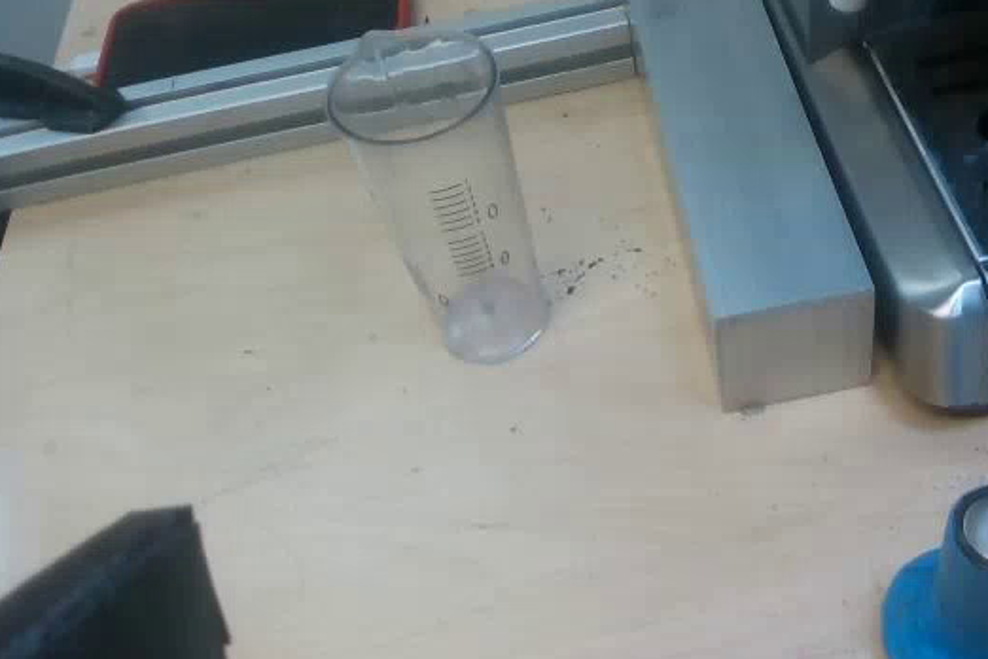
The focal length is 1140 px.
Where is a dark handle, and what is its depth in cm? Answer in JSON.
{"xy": [38, 93], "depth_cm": 48.4}
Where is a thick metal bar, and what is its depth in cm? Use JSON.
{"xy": [782, 279], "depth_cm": 35.7}
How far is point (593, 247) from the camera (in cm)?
44.7
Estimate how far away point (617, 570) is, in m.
0.357
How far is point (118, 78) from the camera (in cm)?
52.6
